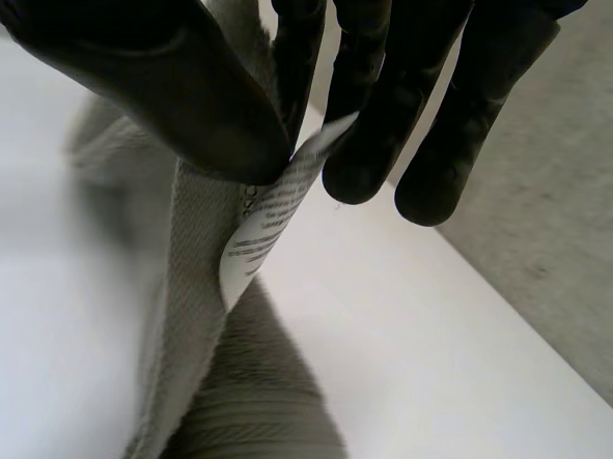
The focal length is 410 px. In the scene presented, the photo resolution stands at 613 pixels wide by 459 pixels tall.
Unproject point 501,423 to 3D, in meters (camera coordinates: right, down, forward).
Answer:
(0.210, 0.209, 0.442)

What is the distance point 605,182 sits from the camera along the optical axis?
599 mm

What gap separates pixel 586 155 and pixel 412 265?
309 mm

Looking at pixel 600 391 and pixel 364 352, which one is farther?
pixel 600 391

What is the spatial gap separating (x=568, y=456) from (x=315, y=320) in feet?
1.09

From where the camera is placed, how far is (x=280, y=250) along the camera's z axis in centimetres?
46.6

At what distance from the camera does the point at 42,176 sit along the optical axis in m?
0.34

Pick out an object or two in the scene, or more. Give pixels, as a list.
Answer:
- sewn-in care label [273,216]

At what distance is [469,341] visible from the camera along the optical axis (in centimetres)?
53.6

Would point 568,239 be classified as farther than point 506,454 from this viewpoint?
Yes

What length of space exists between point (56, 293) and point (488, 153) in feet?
2.20

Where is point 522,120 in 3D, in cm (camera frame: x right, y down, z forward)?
(35.2, -17.8, 66.8)

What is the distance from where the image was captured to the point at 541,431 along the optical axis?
470 mm

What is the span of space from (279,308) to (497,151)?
1.663 feet

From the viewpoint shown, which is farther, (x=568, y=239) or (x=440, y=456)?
(x=568, y=239)

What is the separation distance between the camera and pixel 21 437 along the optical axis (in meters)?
0.21

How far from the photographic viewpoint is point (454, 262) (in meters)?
0.70

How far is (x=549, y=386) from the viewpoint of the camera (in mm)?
555
